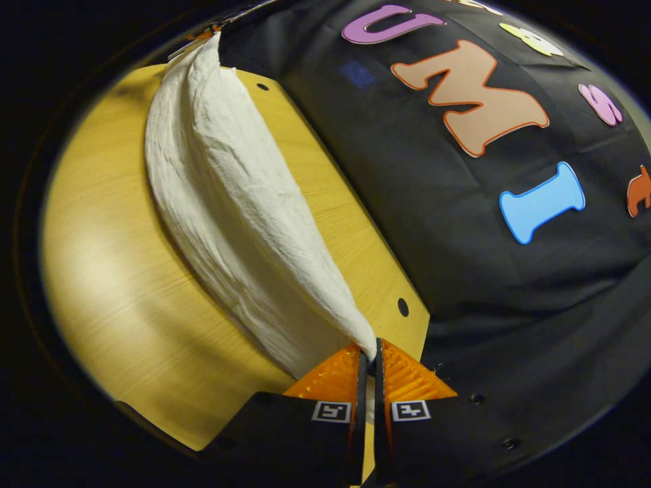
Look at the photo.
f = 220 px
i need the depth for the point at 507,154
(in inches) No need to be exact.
Roughly 13in from the viewpoint.
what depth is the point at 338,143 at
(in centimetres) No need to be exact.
I'd estimate 57cm.
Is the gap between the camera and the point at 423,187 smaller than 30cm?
nope
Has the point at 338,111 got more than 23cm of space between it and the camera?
yep
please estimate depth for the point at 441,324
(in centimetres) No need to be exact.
64cm from the camera.
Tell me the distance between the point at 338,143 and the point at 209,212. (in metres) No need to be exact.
Somewhere around 0.55m.
